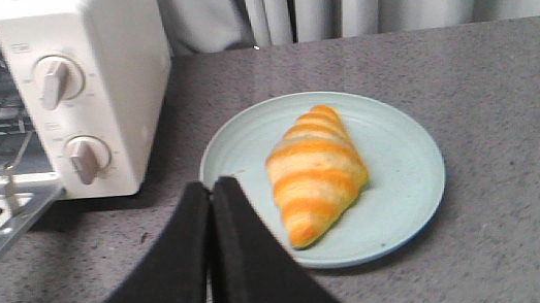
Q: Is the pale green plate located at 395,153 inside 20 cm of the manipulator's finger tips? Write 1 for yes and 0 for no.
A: 0
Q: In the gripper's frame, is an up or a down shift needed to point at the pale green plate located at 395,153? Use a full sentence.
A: In gripper coordinates, pointing straight at the pale green plate located at 395,153 requires the gripper to move down.
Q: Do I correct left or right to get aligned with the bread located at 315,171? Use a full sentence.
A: Relative to my fingers, the bread located at 315,171 is on my right.
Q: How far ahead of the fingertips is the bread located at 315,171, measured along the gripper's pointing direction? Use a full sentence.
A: Along the gripper's pointing direction, the bread located at 315,171 lies ahead of the fingertips by 24.9 cm.
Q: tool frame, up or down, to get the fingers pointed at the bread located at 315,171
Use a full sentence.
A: In the gripper's own frame, the vertical direction toward the bread located at 315,171 is down.
